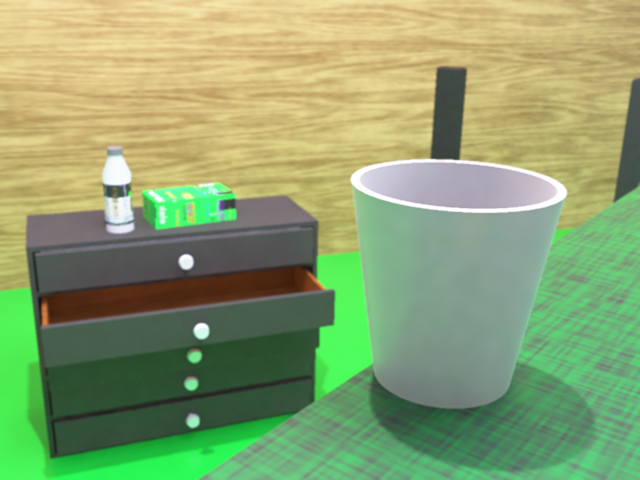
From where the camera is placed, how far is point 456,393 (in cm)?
28.8

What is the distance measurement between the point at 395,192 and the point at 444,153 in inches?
59.41

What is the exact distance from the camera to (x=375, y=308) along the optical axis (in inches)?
11.53

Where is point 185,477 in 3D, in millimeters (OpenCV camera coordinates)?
(-271, 478, 1447)

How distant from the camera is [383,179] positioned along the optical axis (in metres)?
0.320

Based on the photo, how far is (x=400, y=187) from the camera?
0.326m

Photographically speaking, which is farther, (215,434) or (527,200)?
(215,434)

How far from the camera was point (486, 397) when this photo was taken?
0.293 meters

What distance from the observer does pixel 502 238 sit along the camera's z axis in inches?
10.15

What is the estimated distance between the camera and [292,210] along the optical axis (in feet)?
5.314

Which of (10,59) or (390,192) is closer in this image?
(390,192)

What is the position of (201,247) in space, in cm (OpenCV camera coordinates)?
(-24.0, 1.5, 145.9)

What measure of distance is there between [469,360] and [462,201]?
8.2cm

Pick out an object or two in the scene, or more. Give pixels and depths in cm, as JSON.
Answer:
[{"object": "cup", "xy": [451, 273], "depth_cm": 26.3}]

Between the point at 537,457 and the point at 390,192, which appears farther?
the point at 390,192

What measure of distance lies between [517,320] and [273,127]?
89.13 inches

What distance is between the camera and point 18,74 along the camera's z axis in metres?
2.160

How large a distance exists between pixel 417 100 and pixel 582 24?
0.758 m
